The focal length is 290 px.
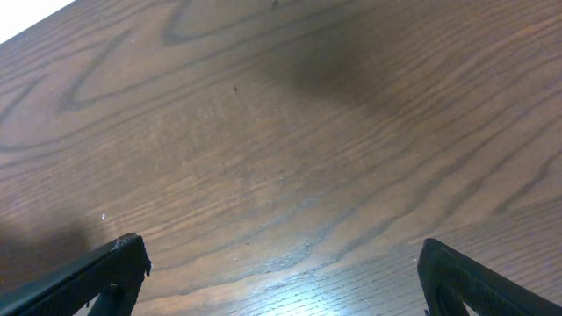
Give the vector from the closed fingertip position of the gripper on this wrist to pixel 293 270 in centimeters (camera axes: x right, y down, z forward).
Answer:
(1.3, 6.2, 14.6)

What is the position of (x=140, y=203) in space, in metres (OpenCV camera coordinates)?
(-0.133, 0.045, 0.275)

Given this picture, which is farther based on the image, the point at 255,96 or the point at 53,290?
the point at 255,96

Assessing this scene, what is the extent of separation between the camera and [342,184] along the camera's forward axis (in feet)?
0.780

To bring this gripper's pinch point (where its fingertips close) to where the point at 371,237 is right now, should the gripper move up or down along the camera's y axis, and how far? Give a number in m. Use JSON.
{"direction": "down", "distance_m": 0.031}

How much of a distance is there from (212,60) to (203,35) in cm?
2.7

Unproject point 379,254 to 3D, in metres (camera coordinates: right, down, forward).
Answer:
(0.082, 0.079, 0.228)

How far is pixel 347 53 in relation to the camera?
0.244 metres

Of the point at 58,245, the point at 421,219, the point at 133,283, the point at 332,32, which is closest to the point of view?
the point at 133,283

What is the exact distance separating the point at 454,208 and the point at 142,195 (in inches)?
10.77

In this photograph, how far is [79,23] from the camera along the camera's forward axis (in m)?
0.305

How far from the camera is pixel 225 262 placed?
10.00 inches

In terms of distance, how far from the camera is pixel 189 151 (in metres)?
0.268

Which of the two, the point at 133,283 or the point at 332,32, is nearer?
the point at 133,283

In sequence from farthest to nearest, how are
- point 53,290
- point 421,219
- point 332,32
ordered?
1. point 332,32
2. point 421,219
3. point 53,290

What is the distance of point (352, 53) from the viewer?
0.243m

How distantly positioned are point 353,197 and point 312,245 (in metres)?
0.053

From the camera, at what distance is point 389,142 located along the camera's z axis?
0.232 m

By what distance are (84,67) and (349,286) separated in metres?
0.338

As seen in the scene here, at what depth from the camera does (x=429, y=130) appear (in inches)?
8.91

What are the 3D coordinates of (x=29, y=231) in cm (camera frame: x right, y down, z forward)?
(-26.4, 7.9, 30.0)

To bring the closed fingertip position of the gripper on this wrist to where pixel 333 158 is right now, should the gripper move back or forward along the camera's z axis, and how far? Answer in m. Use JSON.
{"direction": "forward", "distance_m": 0.146}

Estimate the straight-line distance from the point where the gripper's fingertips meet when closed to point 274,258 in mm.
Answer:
159

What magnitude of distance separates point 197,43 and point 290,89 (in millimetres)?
105

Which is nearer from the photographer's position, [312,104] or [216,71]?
[312,104]

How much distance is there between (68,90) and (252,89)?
205mm

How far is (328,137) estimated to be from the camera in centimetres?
24.3
